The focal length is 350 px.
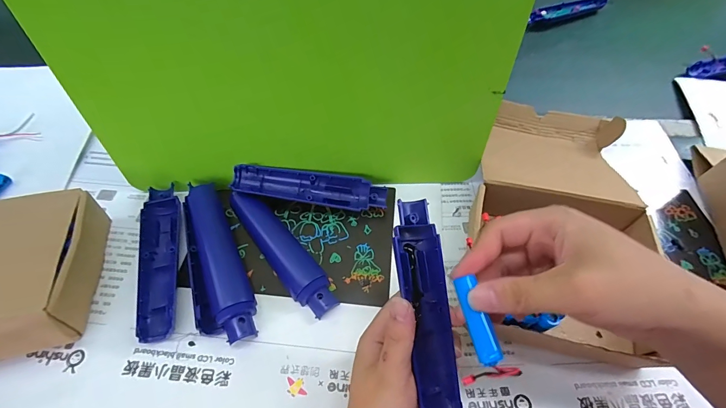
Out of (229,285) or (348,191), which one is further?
(348,191)

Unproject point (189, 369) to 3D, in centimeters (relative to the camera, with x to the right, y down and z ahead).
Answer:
(-15.0, 14.3, 30.4)

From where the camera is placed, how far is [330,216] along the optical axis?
396 millimetres

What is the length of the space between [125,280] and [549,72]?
0.658 meters

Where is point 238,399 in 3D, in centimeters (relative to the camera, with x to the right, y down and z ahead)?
(-10.4, 16.3, 29.3)

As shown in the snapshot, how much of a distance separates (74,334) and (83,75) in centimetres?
22.5

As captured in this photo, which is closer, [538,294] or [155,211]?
[538,294]

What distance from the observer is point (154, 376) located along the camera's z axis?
29.9cm

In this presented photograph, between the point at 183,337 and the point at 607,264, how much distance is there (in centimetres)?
33.1

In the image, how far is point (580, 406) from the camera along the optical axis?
11.54 inches

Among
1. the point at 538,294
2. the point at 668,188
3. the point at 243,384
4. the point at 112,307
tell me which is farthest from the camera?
the point at 668,188

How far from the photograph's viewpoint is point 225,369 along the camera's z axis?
305mm

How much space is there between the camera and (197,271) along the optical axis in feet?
1.090

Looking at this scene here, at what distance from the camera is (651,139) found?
1.508ft

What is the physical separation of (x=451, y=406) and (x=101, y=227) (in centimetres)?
37.1

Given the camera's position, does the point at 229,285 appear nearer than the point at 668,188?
Yes

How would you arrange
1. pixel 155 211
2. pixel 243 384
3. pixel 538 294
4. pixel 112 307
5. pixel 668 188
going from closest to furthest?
pixel 538 294 → pixel 243 384 → pixel 112 307 → pixel 155 211 → pixel 668 188

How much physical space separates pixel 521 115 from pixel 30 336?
1.839ft

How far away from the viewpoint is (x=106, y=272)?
352 millimetres

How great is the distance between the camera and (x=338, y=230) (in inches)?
15.19

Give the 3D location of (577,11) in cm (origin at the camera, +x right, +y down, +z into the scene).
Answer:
(38.2, -34.2, 62.5)

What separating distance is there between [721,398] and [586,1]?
678 mm

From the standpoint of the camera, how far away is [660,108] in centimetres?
52.6
